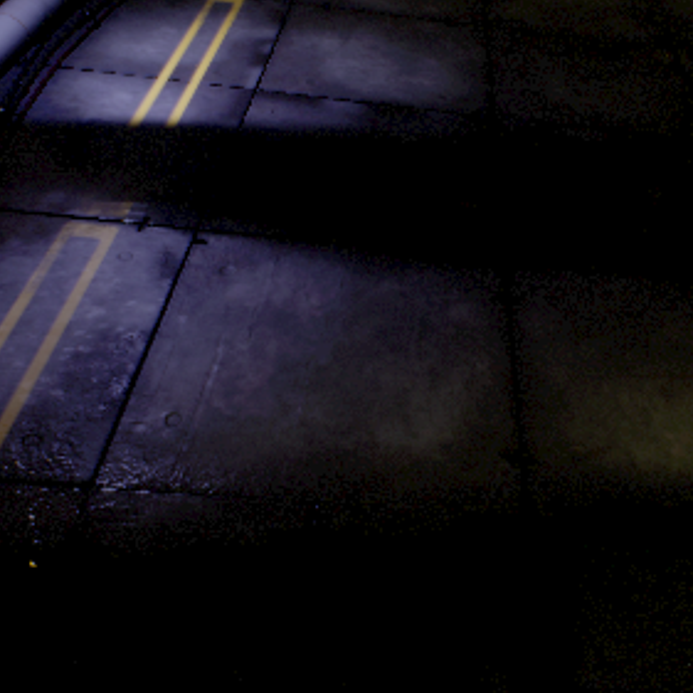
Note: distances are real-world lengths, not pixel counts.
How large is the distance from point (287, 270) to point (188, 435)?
3.37 feet

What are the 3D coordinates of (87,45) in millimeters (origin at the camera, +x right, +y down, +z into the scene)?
(-1611, -1945, 5318)

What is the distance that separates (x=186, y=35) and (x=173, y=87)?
2.52 feet

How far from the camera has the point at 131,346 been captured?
3.36 meters

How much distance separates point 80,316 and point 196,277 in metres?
0.50

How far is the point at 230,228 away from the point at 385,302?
0.90m

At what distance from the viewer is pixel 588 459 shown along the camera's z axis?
2958 mm

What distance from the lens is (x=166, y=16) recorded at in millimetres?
5737

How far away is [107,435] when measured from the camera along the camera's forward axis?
9.93 feet

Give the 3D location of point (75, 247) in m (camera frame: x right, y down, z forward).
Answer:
(-1.19, -0.46, 3.80)

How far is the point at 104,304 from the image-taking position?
3.53 metres

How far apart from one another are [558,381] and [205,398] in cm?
143

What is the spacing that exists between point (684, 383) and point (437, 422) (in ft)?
3.70

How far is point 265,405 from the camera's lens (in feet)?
10.3

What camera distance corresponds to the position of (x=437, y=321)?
11.5 feet

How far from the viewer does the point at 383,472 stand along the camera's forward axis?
2.91 meters

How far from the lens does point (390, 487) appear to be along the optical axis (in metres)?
2.87

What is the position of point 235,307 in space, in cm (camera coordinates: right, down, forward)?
(-45, -18, 354)
